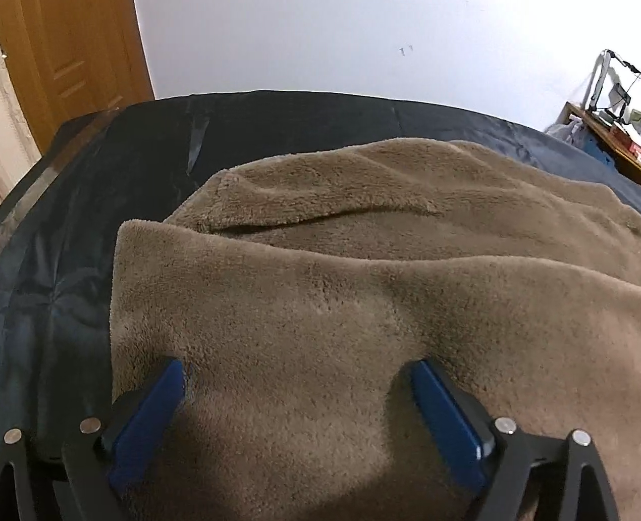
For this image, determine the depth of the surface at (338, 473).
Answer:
Somewhere near 8.3cm.
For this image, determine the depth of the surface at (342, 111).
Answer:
Somewhere near 27.4cm.
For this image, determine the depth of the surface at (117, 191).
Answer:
Somewhere near 20.7cm.
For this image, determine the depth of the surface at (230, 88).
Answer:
Somewhere near 135.2cm.
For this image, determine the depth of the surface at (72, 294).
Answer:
Somewhere near 14.4cm.
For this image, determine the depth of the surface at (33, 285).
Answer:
Somewhere near 14.2cm.
